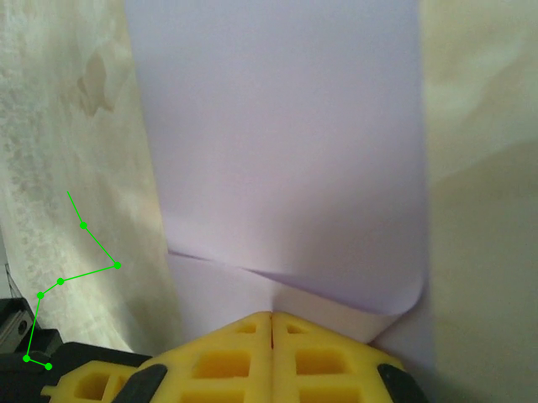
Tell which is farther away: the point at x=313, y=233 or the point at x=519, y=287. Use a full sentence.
For the point at x=313, y=233 versus the point at x=519, y=287, the deeper object is the point at x=313, y=233.
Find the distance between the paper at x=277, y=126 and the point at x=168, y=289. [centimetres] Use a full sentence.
The distance of the paper at x=277, y=126 from the point at x=168, y=289 is about 9.3 cm.
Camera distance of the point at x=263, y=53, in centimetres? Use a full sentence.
The distance from the camera to the point at x=263, y=53 is 8.1 cm.
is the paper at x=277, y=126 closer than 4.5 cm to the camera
No
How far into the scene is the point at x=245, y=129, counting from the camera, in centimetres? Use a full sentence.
From where the picture was taken, the point at x=245, y=129 is about 9.0 cm away.
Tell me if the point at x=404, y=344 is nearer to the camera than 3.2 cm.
No
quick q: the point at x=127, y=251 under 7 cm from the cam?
No
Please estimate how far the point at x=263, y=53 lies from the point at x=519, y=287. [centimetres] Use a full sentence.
The distance of the point at x=263, y=53 from the point at x=519, y=287 is about 7.1 cm.
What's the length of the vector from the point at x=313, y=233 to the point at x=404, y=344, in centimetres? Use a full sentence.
The real-world distance between the point at x=313, y=233 and the point at x=404, y=344 is approximately 3.1 cm.
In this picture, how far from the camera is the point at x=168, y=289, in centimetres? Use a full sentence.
The point at x=168, y=289 has a depth from the camera of 14.1 cm.
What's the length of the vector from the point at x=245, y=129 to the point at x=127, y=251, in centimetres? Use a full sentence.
The distance of the point at x=245, y=129 from the point at x=127, y=251 is about 11.1 cm.
